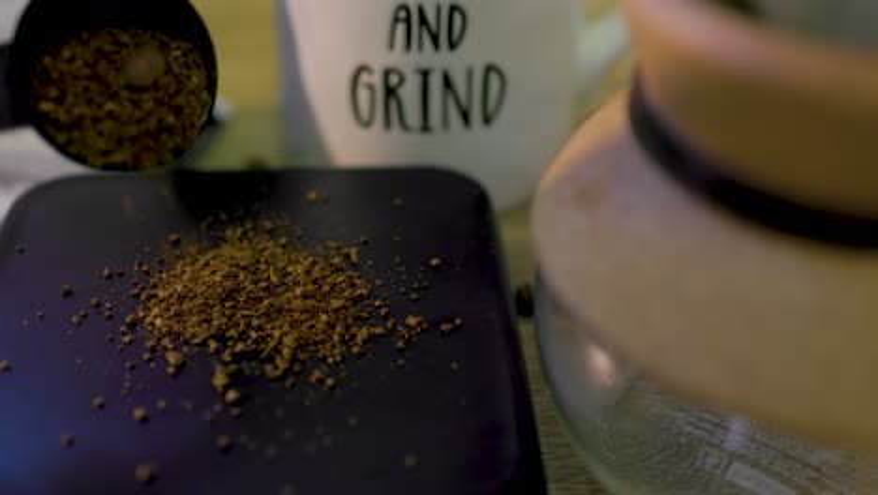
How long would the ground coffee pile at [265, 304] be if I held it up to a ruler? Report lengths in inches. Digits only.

2.6

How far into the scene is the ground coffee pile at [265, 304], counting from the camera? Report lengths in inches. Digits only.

15.5

